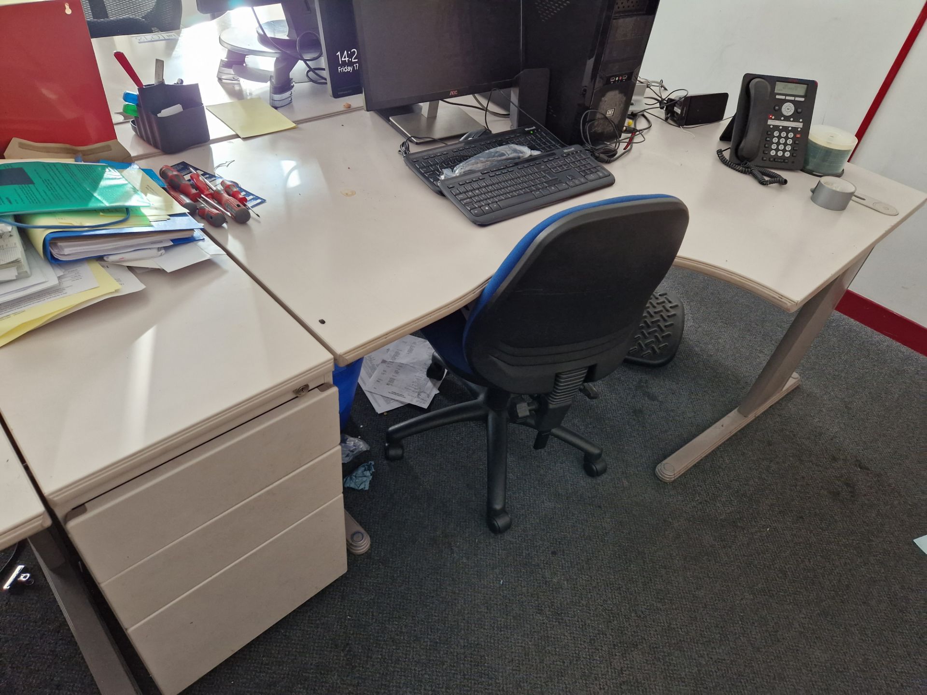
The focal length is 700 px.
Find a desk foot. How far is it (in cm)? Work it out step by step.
Position in the image: (716, 437)
Endpoints: (658, 477), (799, 377)
Size in pixels = sqrt((799 - 658)^2 + (477 - 377)^2) = 173 px
Real size ≈ 52.1 cm
Distance = focal length * real size / size in pixels = 700 * 52.1 / 173 = 210.8 cm
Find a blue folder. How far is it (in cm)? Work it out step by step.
Position in the image: (118, 231)
Endpoints: (42, 245), (201, 225)
Size in pixels = sqrt((201 - 42)^2 + (245 - 225)^2) = 160 px
Real size ≈ 30.1 cm
Distance = focal length * real size / size in pixels = 700 * 30.1 / 160 = 131.7 cm
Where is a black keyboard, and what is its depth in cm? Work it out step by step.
Position in the image: (525, 185)
Endpoints: (451, 199), (604, 168)
Size in pixels = sqrt((604 - 451)^2 + (199 - 168)^2) = 156 px
Real size ≈ 36.6 cm
Distance = focal length * real size / size in pixels = 700 * 36.6 / 156 = 164.2 cm
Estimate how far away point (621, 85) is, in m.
1.847
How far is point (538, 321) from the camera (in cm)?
143.6
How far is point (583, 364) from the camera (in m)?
1.582
